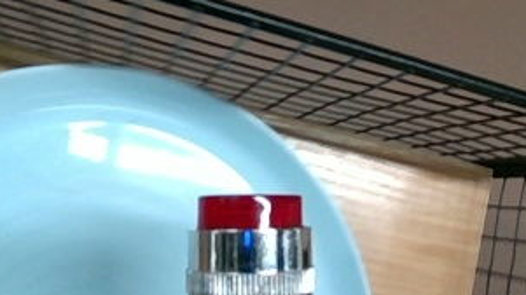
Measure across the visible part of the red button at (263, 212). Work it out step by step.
Physical size ≈ 2.2 cm
Opposite edges: (200, 212), (301, 212)
Size in pixels = 301 - 200 = 101 px
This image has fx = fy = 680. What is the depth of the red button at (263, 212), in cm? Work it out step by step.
Distance = focal length * physical size / size in pixels = 680 * 2.2 / 101 = 14.8 cm
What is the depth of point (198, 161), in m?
0.230
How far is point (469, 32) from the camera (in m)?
0.452
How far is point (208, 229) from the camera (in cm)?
14.1
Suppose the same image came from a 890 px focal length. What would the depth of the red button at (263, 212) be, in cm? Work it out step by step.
Distance = focal length * physical size / size in pixels = 890 * 2.2 / 101 = 19.4 cm
